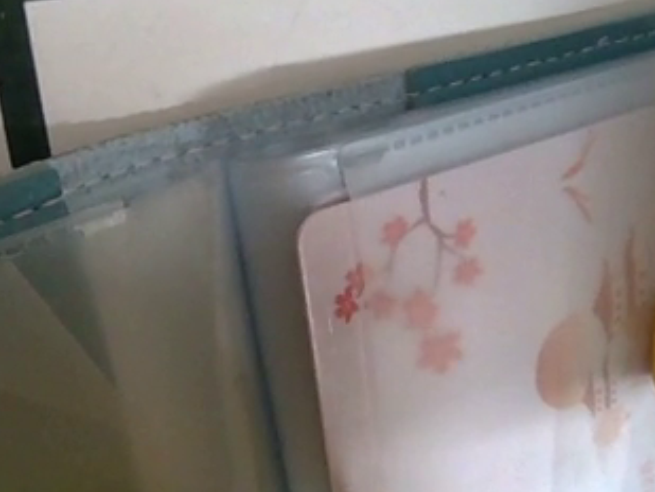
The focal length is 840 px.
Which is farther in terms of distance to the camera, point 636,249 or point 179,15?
point 636,249

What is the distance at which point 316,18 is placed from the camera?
9.2 cm

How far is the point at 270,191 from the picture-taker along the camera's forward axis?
8.3cm

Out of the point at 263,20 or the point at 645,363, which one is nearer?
the point at 263,20

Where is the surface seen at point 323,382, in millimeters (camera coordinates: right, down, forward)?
(-1, 14, 88)

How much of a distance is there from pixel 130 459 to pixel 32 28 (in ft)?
0.141

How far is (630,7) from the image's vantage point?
11.4 cm

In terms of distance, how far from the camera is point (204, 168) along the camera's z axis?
0.270 ft

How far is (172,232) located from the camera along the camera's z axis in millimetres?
80

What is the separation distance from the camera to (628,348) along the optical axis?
11.3 centimetres

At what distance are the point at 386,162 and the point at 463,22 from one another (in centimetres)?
2.5

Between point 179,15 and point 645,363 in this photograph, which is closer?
point 179,15

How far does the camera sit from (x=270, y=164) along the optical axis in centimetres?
8.3

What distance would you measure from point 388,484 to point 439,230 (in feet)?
0.096

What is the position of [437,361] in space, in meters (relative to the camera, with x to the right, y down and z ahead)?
(0.012, 0.013, 0.095)

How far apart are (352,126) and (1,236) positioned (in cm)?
3.9

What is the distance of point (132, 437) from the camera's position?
0.272 feet
